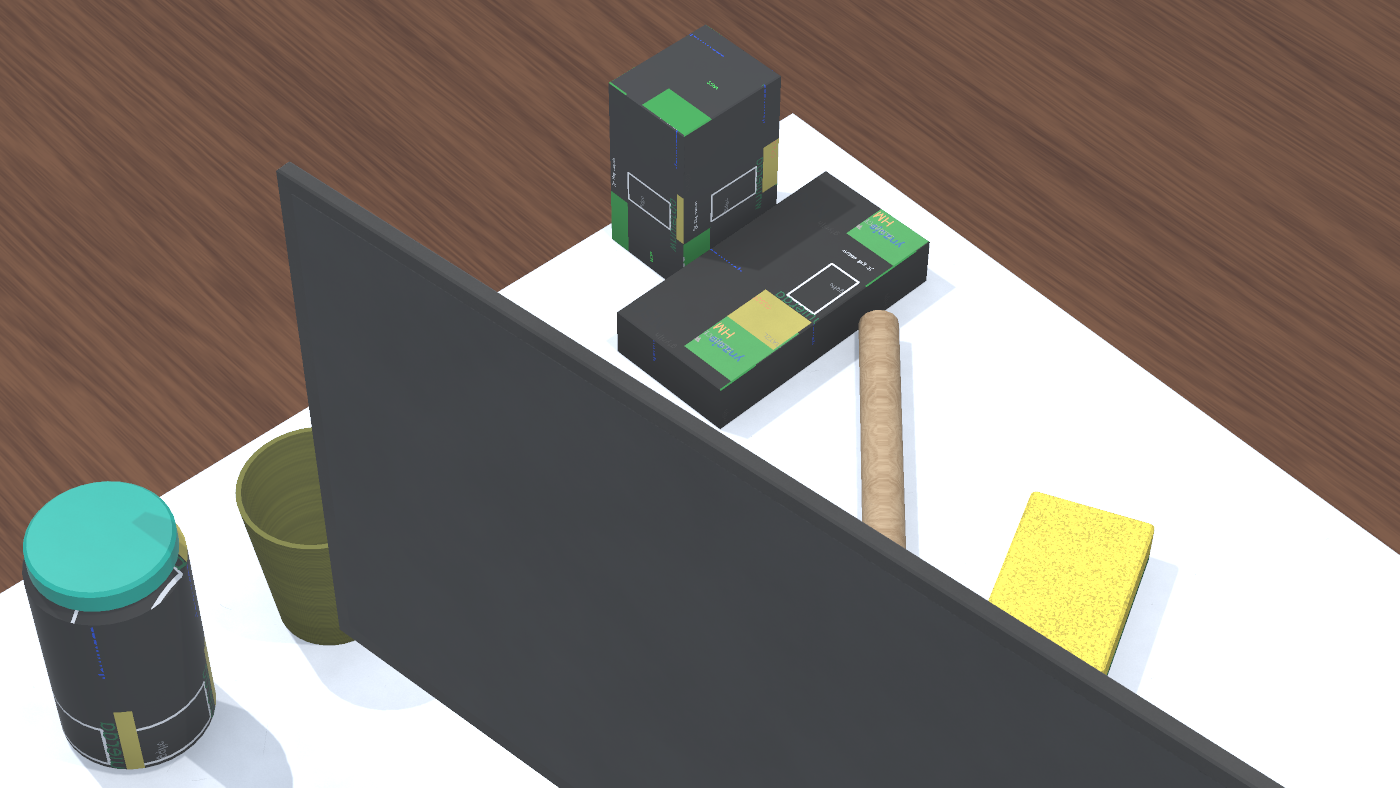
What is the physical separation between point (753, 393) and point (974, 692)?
2.084 feet

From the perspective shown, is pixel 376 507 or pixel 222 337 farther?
pixel 222 337

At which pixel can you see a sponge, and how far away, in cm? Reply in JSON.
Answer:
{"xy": [1074, 575], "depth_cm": 159.9}

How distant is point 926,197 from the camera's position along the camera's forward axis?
9.619 ft

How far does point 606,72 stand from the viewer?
3.062 metres

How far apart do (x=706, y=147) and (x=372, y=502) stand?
446 mm

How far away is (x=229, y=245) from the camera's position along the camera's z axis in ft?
9.439

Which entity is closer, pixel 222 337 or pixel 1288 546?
pixel 1288 546

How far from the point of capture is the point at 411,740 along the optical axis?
155.5 centimetres

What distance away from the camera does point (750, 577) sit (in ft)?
3.802

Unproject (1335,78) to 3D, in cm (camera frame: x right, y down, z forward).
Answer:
(68.3, -33.9, 306.3)

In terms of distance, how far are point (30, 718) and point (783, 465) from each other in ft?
1.500

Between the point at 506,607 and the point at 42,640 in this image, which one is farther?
the point at 42,640

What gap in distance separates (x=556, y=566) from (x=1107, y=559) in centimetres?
45.1

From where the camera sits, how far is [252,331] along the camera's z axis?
9.170 ft

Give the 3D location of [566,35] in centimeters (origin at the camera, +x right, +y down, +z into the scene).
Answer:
(-14.5, -39.0, 310.3)

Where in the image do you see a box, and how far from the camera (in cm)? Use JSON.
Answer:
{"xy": [771, 298], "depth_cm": 173.8}

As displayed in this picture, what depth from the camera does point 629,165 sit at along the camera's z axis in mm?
1758

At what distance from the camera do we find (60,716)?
5.033 ft
